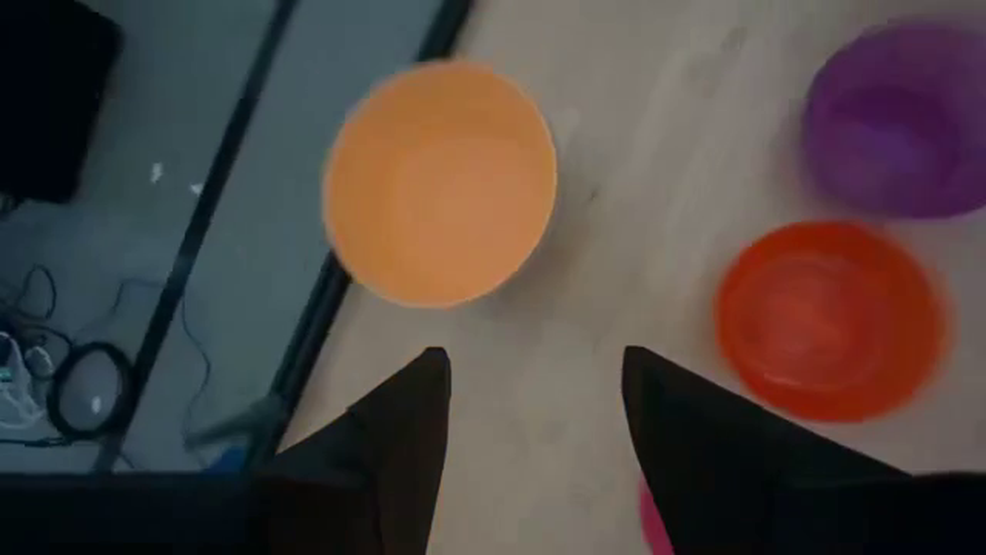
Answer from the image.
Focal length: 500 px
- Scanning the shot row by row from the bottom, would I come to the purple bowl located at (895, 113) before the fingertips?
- No.
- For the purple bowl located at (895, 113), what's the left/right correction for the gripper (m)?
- Right: 0.241 metres.
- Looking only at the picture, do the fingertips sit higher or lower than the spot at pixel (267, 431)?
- Higher.
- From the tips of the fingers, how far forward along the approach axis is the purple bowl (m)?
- Approximately 0.233 metres.
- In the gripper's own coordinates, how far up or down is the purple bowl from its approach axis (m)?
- Up: 0.049 metres.
